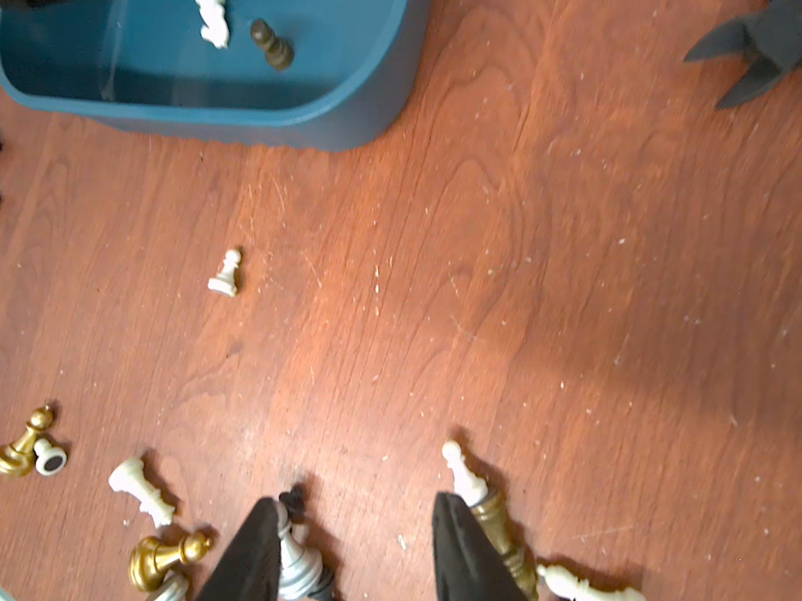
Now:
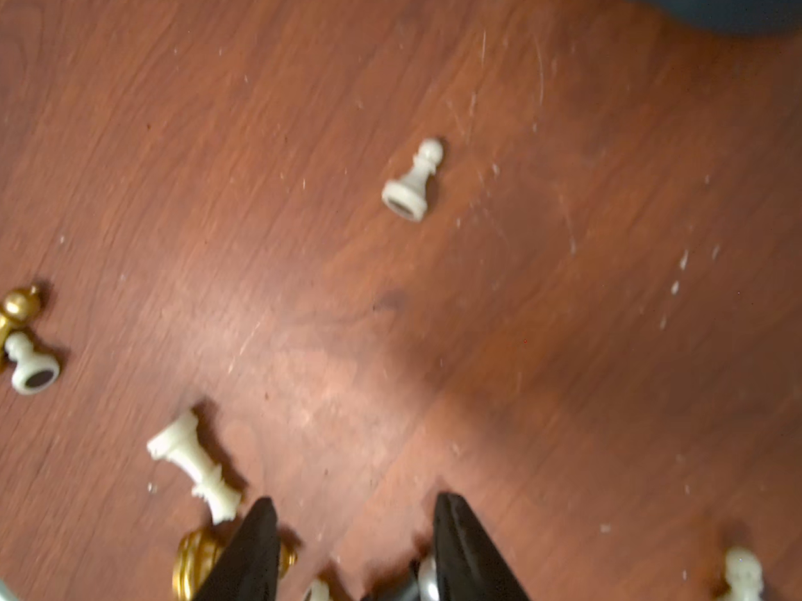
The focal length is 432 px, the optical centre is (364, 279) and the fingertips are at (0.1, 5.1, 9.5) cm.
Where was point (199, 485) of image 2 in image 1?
[143, 504]
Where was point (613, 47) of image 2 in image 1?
[310, 170]
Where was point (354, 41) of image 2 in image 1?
[189, 210]
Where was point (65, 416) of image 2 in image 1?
[72, 488]
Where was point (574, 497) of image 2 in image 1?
[361, 442]
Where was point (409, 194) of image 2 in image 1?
[222, 283]
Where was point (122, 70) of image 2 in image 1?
[82, 264]
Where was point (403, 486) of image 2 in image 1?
[265, 469]
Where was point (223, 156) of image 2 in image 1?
[136, 293]
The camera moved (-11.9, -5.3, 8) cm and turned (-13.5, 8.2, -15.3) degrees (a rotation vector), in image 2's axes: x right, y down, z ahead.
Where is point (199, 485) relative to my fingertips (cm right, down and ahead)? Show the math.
Match in image 1: (143, 504)
Lens distortion: small
Corrected for the turn = (143, 504) rotated by (13.5, -8.2, 15.3) degrees = (39, 329)
Shift in x = 39 - 199 = -160 px
Pixels from centre = 39 - 364 = -325 px
Depth = (focal length × move right - pixels from centre × move ahead) / shift = (432 × (-11.9) - (-325) × 8) / (-160) = (-5140.8 - (-2600)) / (-160) = -2540.8 / (-160) = 15.9 cm
Right of the camera ≈ -6.1 cm
Down from the camera ≈ 7.1 cm
Offset = (right, down, depth) - fingertips = (-6.1, 7.1, 15.9) - (0.1, 5.1, 9.5) = (-6.2, 2.0, 6.4) cm
Between the fingers? no
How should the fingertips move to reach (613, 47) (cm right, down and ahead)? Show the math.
Match in image 1: (310, 170)
Lens distortion: small
Corrected for the turn = (310, 170) rotated by (13.5, -8.2, 15.3) degrees = (287, 28)
Shift in x = 287 - 613 = -326 px
Pixels from centre = 287 - 364 = -77 px
Depth = (focal length × move right - pixels from centre × move ahead) / shift = (432 × (-11.9) - (-77) × 8) / (-326) = (-5140.8 - (-616)) / (-326) = -4524.8 / (-326) = 13.9 cm
Right of the camera ≈ 8.0 cm
Down from the camera ≈ -7.0 cm
Offset = (right, down, depth) - fingertips = (8.0, -7.0, 13.9) - (0.1, 5.1, 9.5) = (7.9, -12.1, 4.4) cm
Between the fingers? no
